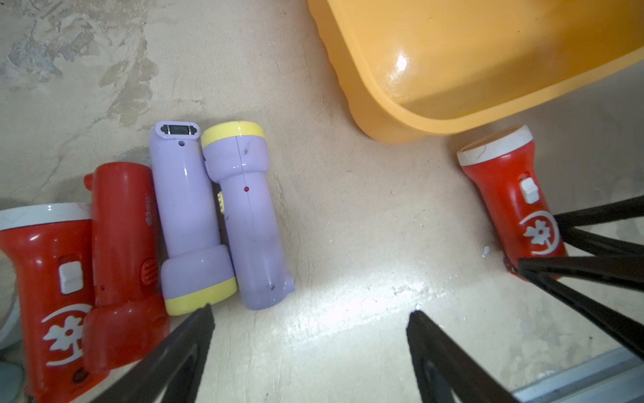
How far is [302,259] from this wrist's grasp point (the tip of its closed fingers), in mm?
91

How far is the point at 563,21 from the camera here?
0.223 metres

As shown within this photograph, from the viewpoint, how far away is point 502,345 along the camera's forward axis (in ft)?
0.626

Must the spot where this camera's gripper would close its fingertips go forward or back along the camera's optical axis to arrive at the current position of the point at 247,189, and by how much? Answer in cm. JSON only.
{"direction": "forward", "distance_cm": 5.7}

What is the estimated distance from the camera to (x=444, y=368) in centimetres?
7.1

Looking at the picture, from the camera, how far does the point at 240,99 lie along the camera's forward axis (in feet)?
0.646

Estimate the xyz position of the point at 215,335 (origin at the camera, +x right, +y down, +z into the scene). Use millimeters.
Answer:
(-75, 101, 174)

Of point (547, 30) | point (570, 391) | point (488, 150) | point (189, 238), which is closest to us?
point (189, 238)

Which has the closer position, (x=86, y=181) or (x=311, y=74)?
(x=86, y=181)

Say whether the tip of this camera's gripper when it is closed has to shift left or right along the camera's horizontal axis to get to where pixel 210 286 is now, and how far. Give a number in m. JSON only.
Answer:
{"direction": "left", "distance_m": 0.063}

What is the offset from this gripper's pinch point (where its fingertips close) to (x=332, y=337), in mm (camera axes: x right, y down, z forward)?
(16, 55, 85)

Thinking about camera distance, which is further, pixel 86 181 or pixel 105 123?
pixel 105 123

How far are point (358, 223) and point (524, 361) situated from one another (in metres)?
0.179

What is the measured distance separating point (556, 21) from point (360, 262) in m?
0.302

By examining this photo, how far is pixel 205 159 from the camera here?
155mm

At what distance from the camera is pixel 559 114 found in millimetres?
220

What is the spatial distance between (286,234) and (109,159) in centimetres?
15.4

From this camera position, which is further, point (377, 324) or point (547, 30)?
point (547, 30)

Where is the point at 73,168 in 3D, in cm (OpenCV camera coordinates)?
(-19.1, -2.0, 17.9)

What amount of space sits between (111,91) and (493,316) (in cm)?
37.0

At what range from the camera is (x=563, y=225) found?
7.19 inches

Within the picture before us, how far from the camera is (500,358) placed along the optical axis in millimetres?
189

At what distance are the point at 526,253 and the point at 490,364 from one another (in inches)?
3.64

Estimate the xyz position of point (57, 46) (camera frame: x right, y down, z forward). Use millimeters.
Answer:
(-214, -118, 188)

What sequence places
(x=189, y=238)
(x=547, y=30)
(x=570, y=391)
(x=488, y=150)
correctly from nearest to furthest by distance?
(x=189, y=238) < (x=488, y=150) < (x=570, y=391) < (x=547, y=30)

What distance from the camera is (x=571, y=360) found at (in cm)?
19.4
